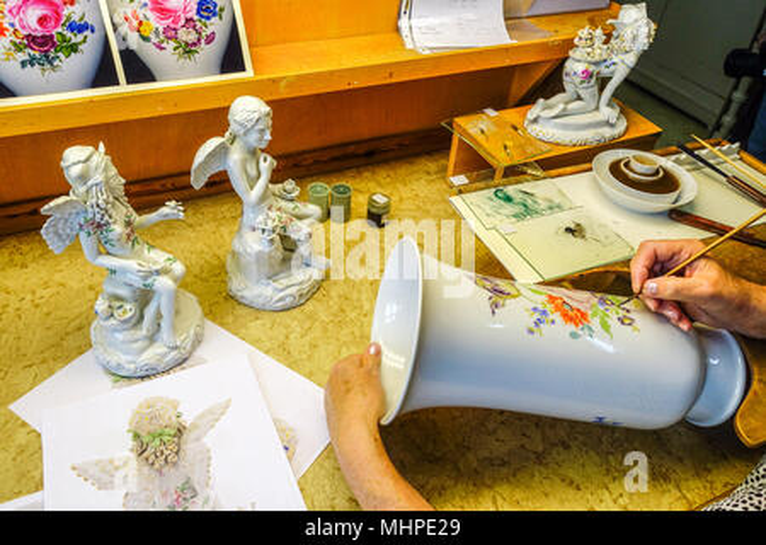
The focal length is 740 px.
Quick one: depth of the ceramic dish @ [635, 196]?
a. 923 mm
b. 499 mm
a
Of the white ceramic vase @ [542, 351] and the spot at pixel [254, 397], which lies nearer to the camera?
a. the white ceramic vase @ [542, 351]
b. the spot at pixel [254, 397]
a
is the winged angel figurine @ [130, 266] closer than 1500 mm to the camera
a. Yes
b. No
a
